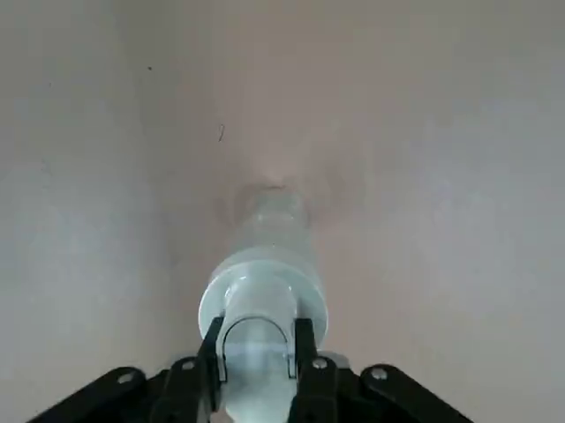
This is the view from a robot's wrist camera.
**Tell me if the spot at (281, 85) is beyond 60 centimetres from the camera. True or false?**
false

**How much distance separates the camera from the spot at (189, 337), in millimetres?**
416 millimetres

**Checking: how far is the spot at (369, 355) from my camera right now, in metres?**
0.417 metres

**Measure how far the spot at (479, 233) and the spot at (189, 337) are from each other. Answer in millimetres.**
361 millimetres

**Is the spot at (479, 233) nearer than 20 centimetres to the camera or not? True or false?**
false

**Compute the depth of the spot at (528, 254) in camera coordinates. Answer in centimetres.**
38.5 centimetres

